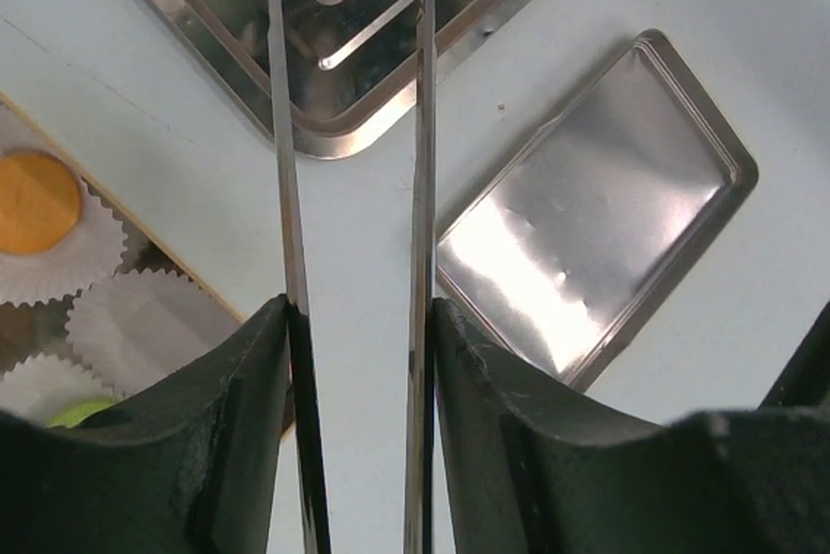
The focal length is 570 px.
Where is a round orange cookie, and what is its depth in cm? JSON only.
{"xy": [27, 196], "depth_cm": 23.7}
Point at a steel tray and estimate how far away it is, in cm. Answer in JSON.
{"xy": [611, 203], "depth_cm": 32.4}
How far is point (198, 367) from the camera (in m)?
0.098
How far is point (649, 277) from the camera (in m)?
0.330
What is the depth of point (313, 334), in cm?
27.9
